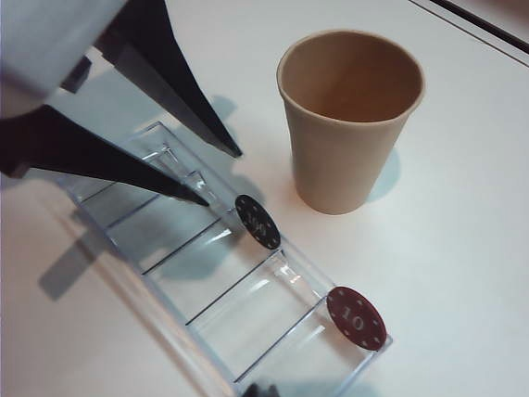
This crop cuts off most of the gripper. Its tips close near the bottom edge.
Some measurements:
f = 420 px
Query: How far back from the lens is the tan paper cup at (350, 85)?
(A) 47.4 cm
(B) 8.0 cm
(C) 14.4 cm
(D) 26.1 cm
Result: (D) 26.1 cm
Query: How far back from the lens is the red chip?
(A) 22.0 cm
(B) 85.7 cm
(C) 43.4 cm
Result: (A) 22.0 cm
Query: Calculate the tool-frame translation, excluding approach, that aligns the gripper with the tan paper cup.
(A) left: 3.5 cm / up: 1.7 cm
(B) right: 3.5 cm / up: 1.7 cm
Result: (B) right: 3.5 cm / up: 1.7 cm
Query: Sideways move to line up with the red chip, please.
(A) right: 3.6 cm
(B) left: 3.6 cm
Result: (A) right: 3.6 cm
